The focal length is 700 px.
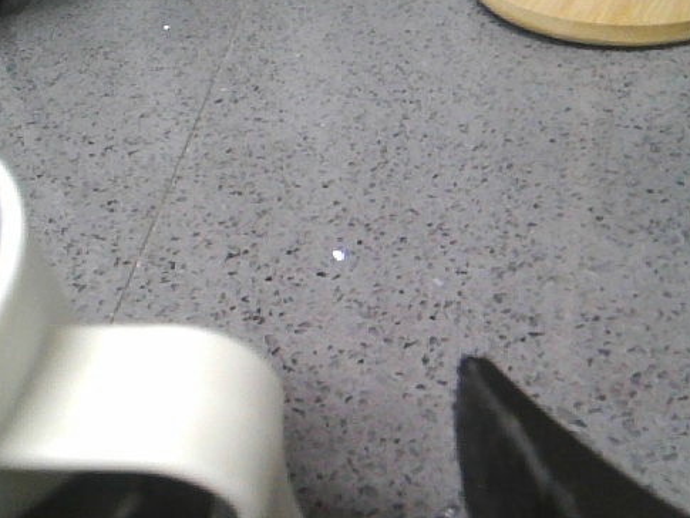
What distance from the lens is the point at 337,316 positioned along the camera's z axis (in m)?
0.19

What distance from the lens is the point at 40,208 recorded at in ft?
0.78

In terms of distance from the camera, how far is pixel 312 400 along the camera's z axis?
17.2cm

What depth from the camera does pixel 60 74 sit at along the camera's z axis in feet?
1.02

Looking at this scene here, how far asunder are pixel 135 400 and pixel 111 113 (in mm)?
232

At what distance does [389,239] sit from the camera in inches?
8.36

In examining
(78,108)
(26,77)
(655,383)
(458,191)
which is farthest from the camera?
(26,77)

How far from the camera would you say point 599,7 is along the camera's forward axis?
285mm

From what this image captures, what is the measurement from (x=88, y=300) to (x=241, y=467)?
147mm

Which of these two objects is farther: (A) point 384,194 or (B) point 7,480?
(A) point 384,194

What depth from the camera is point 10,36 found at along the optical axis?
0.34 metres

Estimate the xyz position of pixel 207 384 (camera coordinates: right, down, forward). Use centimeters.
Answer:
(-1.5, 1.3, 7.5)

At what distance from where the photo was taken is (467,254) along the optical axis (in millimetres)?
205

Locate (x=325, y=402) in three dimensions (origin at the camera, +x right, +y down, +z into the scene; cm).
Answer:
(-0.5, 3.5, 17.2)

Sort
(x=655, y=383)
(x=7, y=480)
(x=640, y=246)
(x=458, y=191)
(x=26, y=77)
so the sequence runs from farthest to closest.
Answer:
(x=26, y=77) > (x=458, y=191) > (x=640, y=246) > (x=655, y=383) > (x=7, y=480)

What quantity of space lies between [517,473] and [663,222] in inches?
5.74

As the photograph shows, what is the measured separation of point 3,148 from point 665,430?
0.24 m

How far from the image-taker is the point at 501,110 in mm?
258

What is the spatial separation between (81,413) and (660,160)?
0.684ft

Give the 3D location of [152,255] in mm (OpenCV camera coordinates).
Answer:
(-60, -1, 216)

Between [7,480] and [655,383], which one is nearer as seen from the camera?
[7,480]

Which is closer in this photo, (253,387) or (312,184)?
(253,387)

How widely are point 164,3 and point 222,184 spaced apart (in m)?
0.17
